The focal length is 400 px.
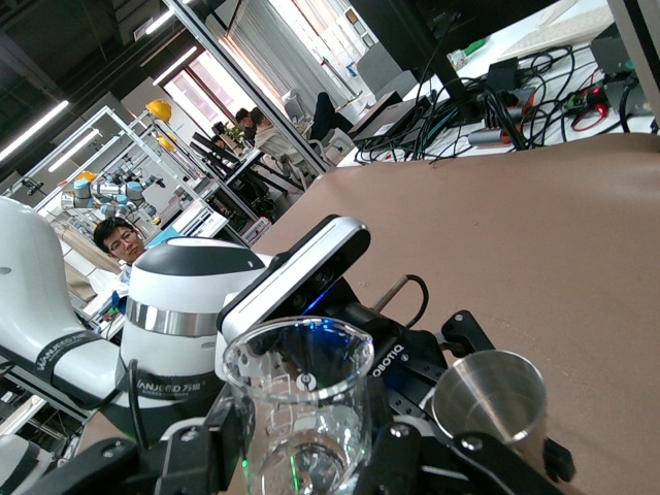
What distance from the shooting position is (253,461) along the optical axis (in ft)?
0.420

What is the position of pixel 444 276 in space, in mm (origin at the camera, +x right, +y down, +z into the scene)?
(164, 41, 583)

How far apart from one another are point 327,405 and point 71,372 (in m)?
0.339

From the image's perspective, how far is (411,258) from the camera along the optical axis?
0.678 meters

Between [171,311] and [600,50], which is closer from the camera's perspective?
[171,311]

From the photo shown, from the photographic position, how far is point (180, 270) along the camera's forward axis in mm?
330

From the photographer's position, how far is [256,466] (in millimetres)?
128

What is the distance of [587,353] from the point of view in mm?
365

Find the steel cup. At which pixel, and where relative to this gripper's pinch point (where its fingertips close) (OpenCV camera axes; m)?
(489, 397), offset (0.087, 0.012, 0.029)

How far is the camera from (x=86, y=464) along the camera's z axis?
10.0cm

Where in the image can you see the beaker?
(299, 407)

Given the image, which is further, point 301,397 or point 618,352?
point 618,352

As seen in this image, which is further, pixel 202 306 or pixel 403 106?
pixel 403 106

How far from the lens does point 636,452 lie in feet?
0.952

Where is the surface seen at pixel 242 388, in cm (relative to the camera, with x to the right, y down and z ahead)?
(-2.8, 4.3, 12.4)

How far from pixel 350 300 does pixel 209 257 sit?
12.8cm

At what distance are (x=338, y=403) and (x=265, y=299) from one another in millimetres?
146

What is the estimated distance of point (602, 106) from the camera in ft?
2.004

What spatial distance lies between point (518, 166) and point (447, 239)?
173 mm
